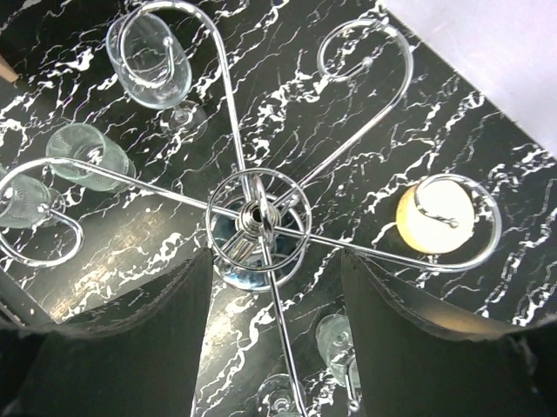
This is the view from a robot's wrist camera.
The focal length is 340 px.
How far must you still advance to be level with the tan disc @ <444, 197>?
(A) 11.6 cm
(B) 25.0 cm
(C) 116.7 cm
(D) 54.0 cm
(B) 25.0 cm
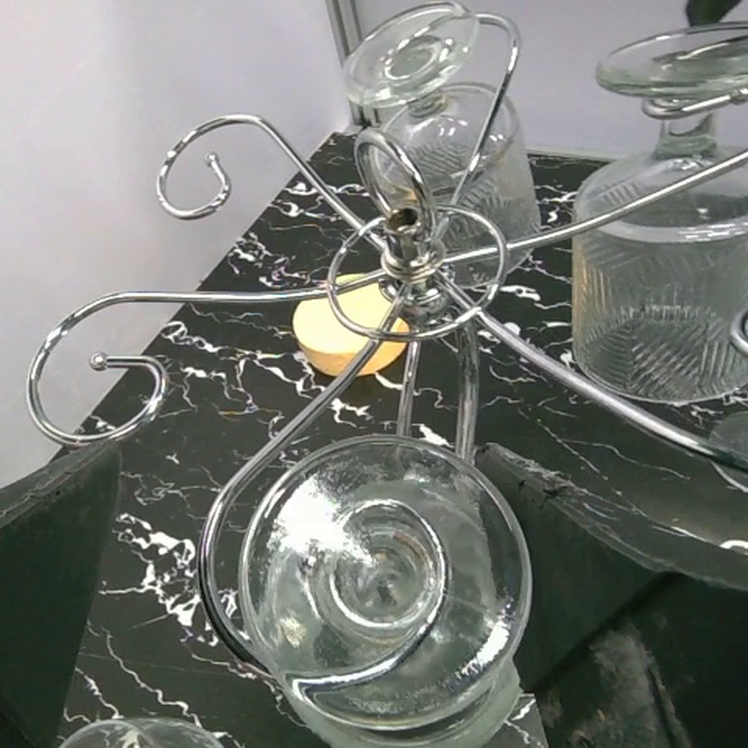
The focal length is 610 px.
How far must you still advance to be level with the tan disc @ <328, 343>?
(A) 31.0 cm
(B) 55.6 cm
(A) 31.0 cm
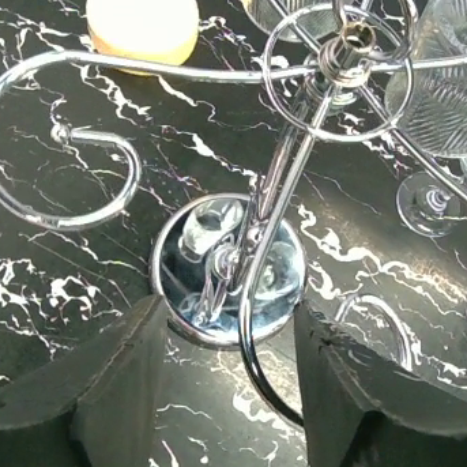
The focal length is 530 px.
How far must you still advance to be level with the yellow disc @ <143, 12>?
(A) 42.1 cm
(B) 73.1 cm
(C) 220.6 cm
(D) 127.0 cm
(A) 42.1 cm
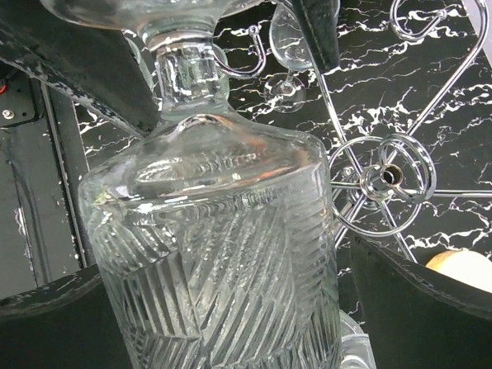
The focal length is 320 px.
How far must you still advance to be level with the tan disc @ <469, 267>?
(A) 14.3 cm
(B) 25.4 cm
(A) 14.3 cm
